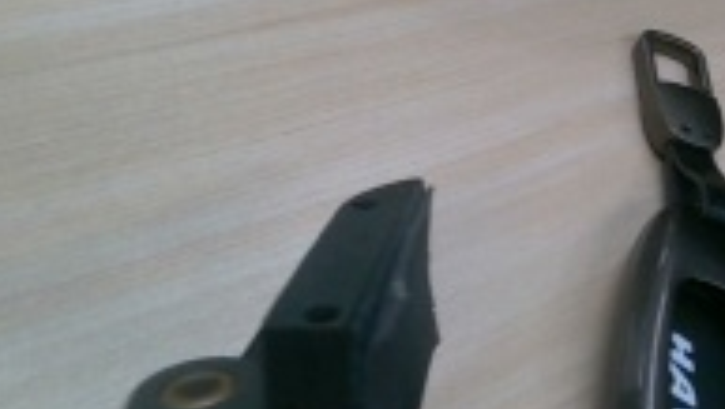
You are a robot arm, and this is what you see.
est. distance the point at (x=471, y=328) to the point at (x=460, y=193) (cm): 3.2
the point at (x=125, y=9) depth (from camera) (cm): 18.1
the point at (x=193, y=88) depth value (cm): 17.5
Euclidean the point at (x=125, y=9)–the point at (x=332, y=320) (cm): 12.5
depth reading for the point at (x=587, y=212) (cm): 18.4
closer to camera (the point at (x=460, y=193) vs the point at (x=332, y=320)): point at (x=332, y=320)
